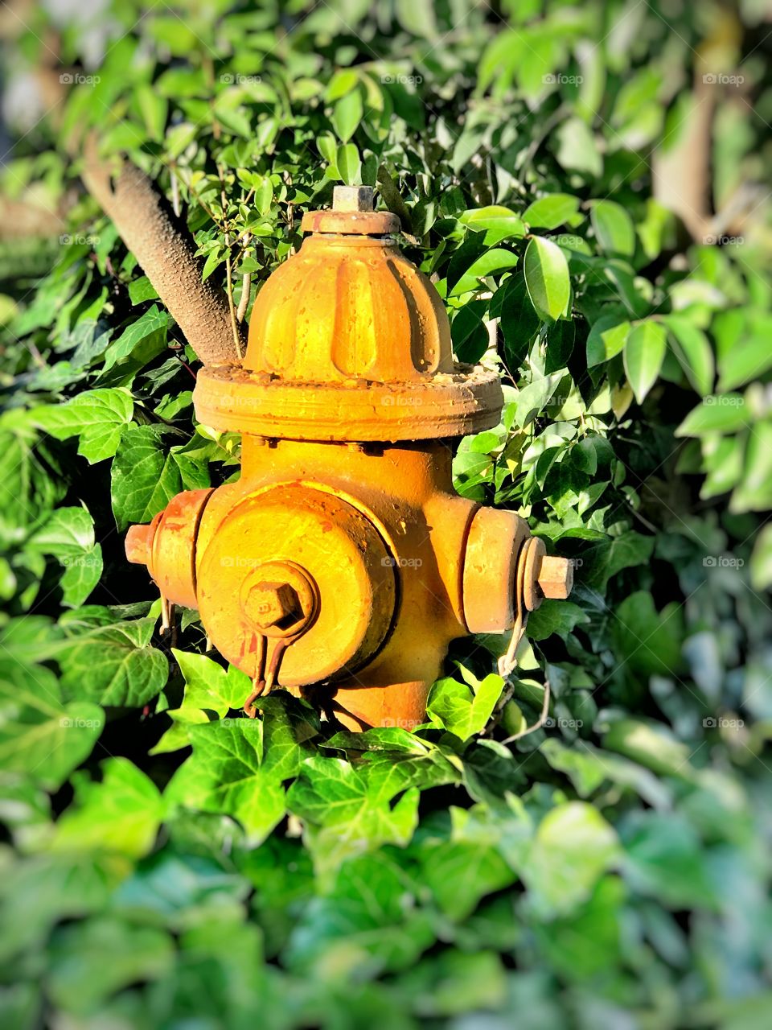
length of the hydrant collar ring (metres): 0.3
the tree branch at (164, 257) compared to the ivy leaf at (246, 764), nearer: ivy leaf
